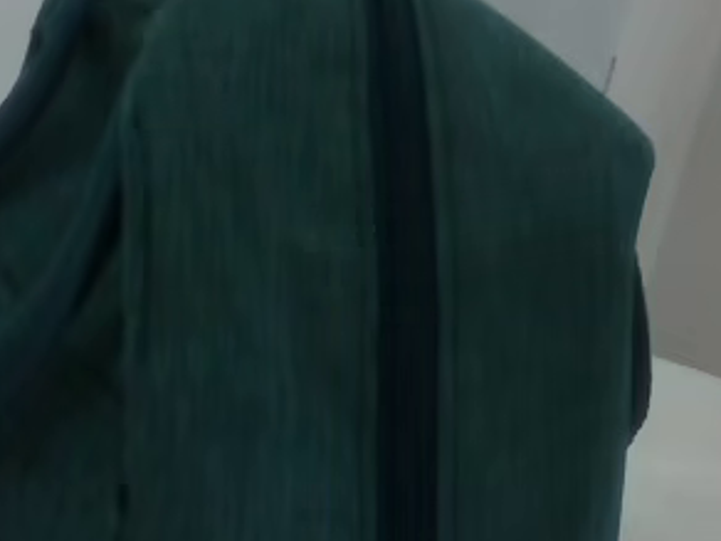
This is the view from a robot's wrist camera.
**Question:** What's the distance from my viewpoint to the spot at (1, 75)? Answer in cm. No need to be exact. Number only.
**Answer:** 65

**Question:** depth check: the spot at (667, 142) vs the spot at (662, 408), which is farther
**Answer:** spot at (667, 142)

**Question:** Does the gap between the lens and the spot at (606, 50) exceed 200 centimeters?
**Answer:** no

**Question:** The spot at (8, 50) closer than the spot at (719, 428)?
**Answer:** yes

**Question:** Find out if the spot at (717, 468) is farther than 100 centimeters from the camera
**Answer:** no

